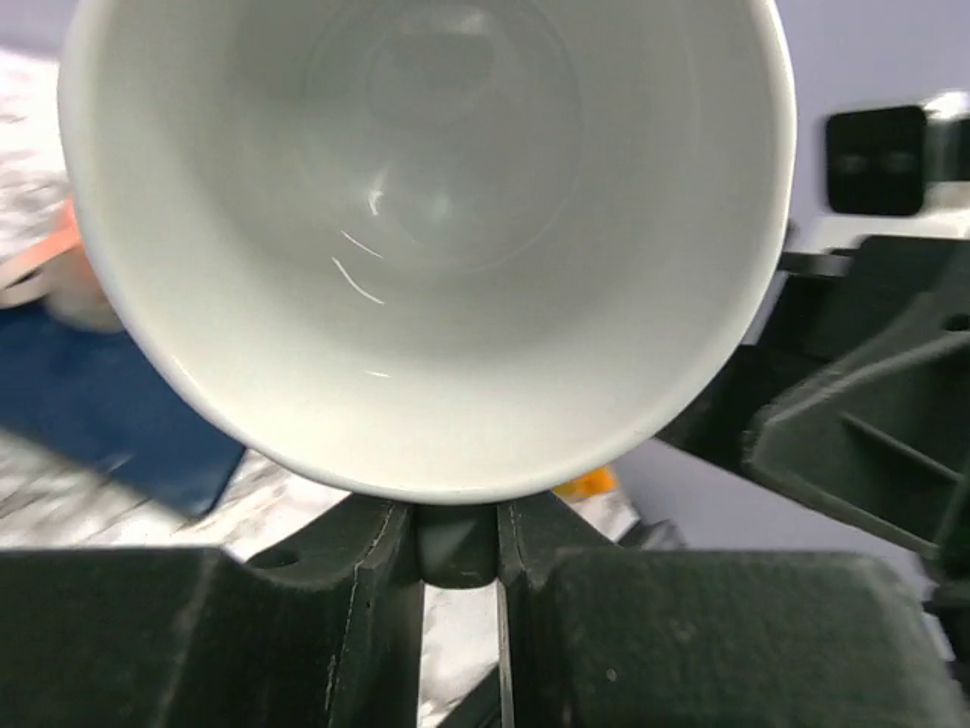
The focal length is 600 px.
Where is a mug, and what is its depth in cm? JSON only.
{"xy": [440, 249], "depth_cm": 15.3}
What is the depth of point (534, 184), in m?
0.146
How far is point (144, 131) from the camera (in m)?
0.084
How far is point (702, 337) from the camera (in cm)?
9.3
